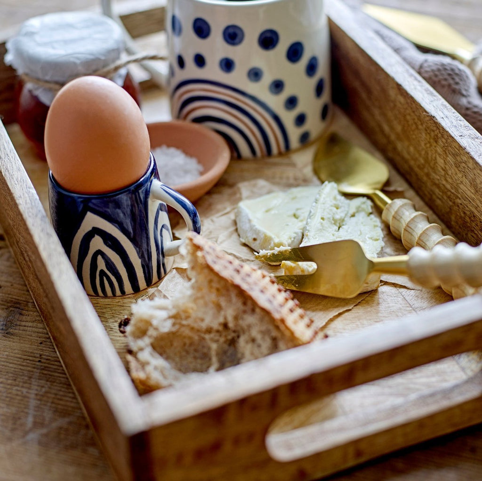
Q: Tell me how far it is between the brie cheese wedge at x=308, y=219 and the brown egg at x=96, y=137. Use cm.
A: 11.4 centimeters
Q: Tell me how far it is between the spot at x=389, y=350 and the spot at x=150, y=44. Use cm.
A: 35.5 centimeters
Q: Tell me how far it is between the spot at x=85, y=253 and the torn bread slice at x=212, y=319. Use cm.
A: 6.8 centimeters
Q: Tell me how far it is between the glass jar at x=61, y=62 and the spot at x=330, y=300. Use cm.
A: 18.0 centimeters
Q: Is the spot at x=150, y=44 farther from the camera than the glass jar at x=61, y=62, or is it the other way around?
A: The spot at x=150, y=44
